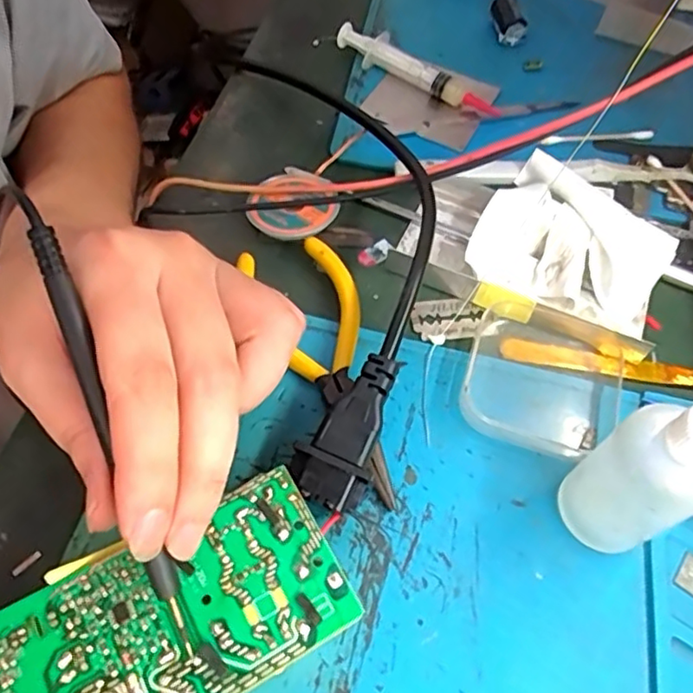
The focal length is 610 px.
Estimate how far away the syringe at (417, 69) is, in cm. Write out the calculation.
Opposite edges: (336, 39), (499, 110)
Real span ≈ 10.8 cm
Span in the image = √((499 - 336)² + (110 - 39)²) = 178 px
Distance from the camera = focal length × real span / span in the image = 610 × 10.8 / 178 = 37.0 cm
